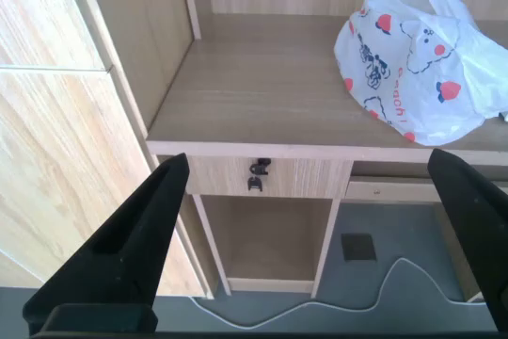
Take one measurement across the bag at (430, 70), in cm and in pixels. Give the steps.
True size ≈ 16.0 cm
Edge pixels: (385, 120), (474, 23)
Apparent size = √((474 − 385)² + (120 − 23)²) = 132 px
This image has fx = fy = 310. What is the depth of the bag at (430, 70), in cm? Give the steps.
Distance = focal length × true size / apparent size = 310 × 16.0 / 132 = 37.6 cm
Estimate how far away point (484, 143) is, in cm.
47.8
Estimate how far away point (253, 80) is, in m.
0.568
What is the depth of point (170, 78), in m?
0.549
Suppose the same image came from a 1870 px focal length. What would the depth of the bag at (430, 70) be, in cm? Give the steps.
Distance = focal length × true size / apparent size = 1870 × 16.0 / 132 = 226.7 cm
